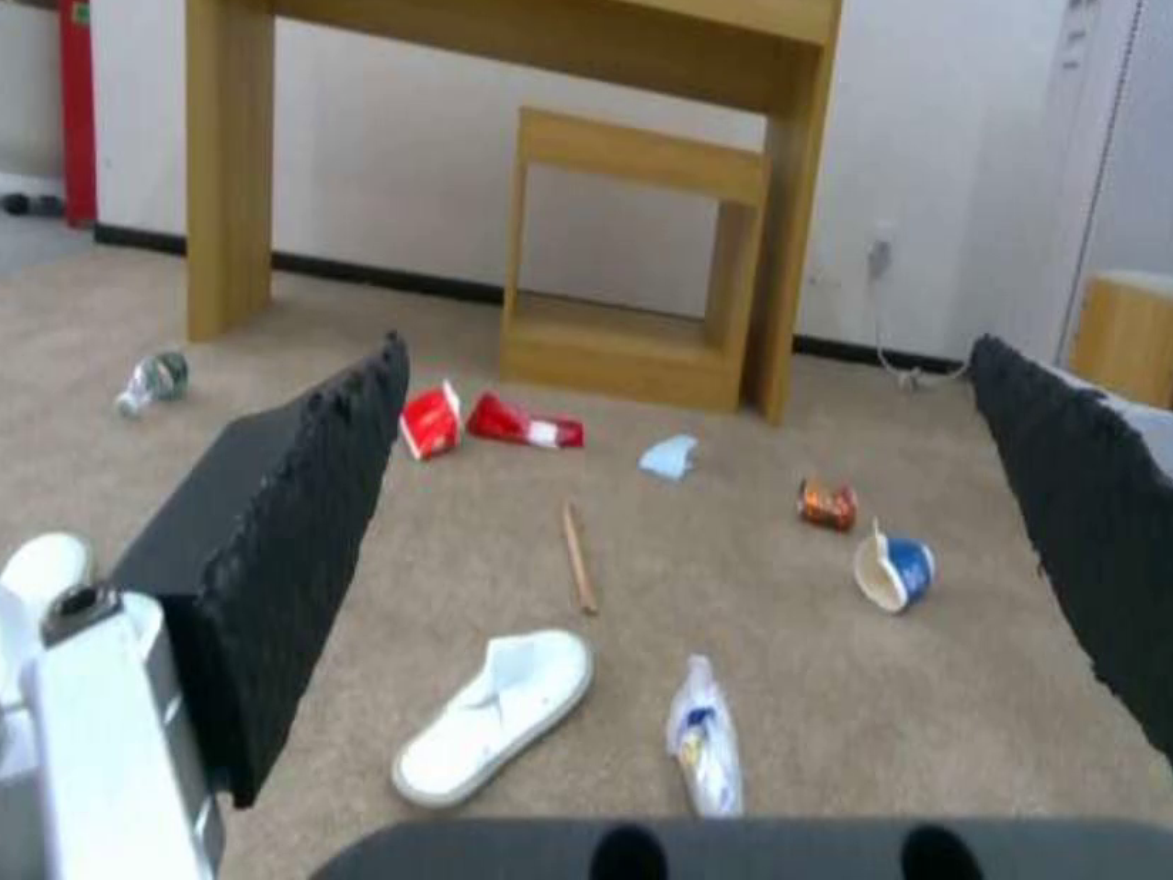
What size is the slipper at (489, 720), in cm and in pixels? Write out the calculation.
Real size ≈ 23.6 cm
Endpoints: (415, 802), (570, 632)
Size in pixels = √((570 − 415)² + (802 − 632)²) = 230 px
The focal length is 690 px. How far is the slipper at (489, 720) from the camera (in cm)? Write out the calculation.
Distance = focal length × real size / size in pixels = 690 × 23.6 / 230 = 70.8 cm
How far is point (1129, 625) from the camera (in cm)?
9.2
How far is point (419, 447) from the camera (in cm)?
119.1
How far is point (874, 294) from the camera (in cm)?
225.9
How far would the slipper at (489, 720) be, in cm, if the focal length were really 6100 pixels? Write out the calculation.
Distance = focal length × real size / size in pixels = 6100 × 23.6 / 230 = 625.9 cm
